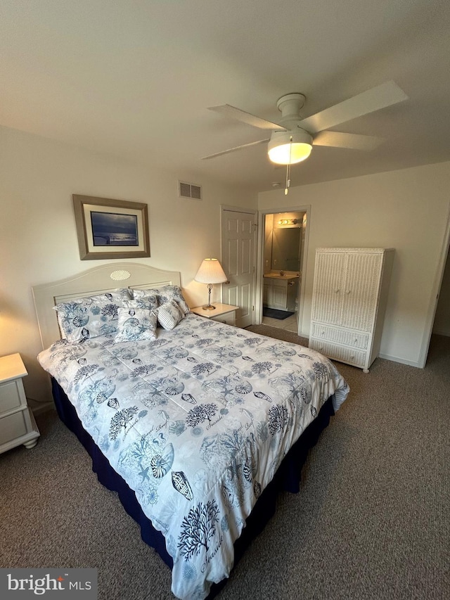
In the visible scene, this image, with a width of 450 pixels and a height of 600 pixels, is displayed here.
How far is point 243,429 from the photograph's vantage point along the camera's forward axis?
3.80 feet

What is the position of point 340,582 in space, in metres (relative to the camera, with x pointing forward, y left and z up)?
(1.15, -0.55, -1.34)

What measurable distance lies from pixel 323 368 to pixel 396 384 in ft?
5.38

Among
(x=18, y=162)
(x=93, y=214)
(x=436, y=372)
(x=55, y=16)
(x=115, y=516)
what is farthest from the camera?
(x=436, y=372)

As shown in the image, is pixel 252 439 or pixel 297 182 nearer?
pixel 252 439

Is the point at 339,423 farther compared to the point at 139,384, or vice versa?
the point at 339,423

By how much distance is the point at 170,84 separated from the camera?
1423 millimetres

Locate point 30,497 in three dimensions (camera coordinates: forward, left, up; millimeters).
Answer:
(1537, 1229, -1249)

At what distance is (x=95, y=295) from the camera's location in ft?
7.98

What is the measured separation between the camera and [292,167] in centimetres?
286

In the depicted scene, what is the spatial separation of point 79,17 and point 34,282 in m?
1.90

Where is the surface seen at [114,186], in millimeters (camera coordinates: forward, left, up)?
(2559, 1165, 1199)

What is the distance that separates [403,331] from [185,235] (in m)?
3.16

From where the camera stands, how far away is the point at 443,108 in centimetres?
165

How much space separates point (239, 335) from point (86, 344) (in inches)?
52.5

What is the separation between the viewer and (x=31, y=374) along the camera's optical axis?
2246 mm

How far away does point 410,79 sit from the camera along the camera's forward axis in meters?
1.37

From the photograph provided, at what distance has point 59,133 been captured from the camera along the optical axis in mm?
2027

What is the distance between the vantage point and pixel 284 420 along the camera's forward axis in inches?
52.4

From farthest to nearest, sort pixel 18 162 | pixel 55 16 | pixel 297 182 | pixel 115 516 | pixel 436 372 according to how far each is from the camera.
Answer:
pixel 297 182
pixel 436 372
pixel 18 162
pixel 115 516
pixel 55 16

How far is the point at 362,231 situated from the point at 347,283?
0.88m

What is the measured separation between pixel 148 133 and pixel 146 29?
1.00 meters

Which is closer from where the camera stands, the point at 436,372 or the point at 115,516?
the point at 115,516
